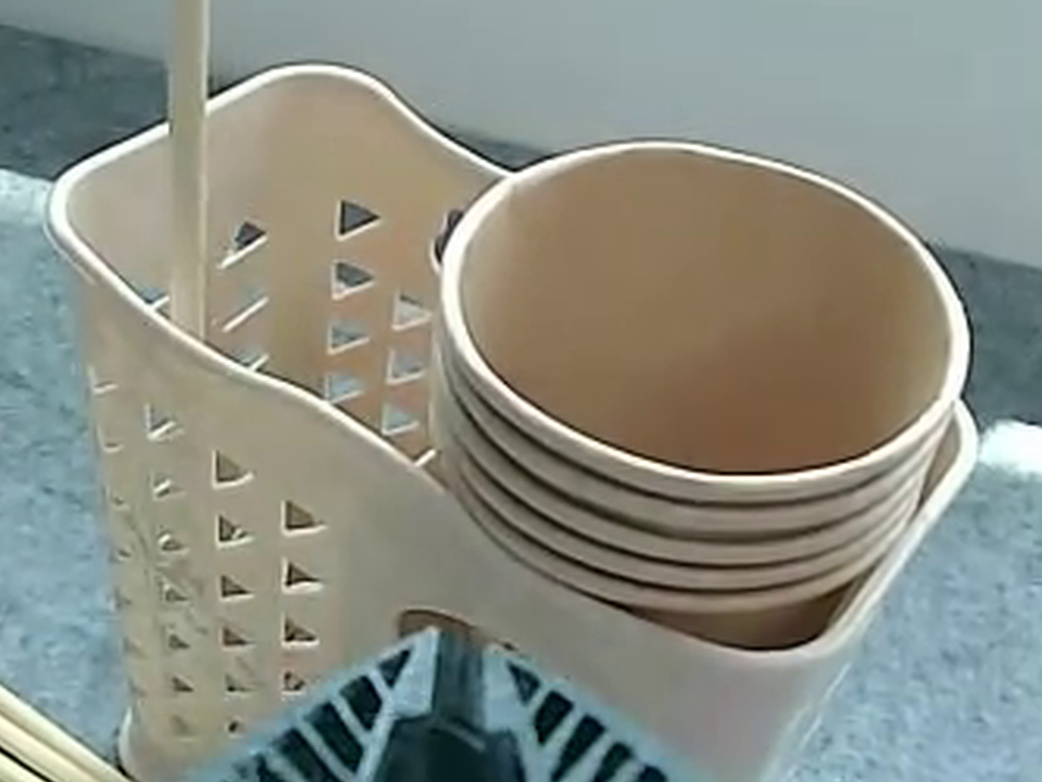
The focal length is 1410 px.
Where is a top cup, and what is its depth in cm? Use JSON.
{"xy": [702, 323], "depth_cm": 23.5}
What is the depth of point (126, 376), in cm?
23.4
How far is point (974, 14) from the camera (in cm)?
48.6
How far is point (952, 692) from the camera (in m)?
0.38
